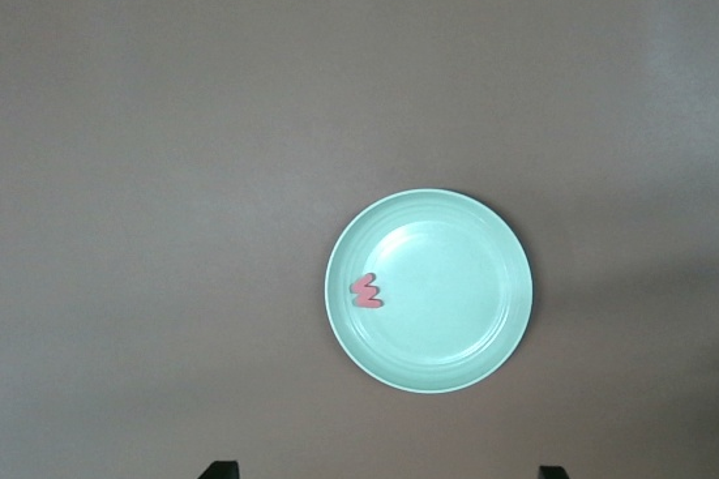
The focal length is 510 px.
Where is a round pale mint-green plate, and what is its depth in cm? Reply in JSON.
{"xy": [436, 316], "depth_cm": 51.2}
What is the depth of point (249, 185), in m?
0.508
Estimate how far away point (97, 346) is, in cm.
55.4
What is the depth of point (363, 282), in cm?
50.8
